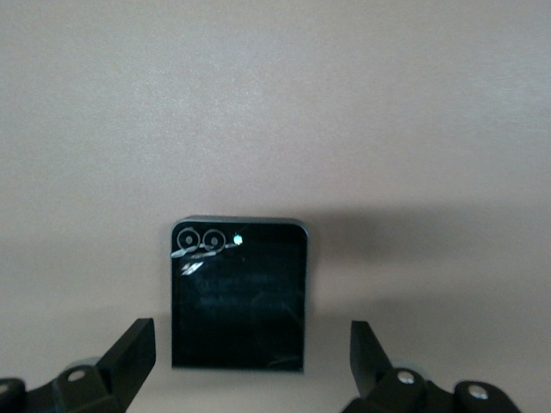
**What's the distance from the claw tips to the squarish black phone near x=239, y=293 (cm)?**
2.3 centimeters.

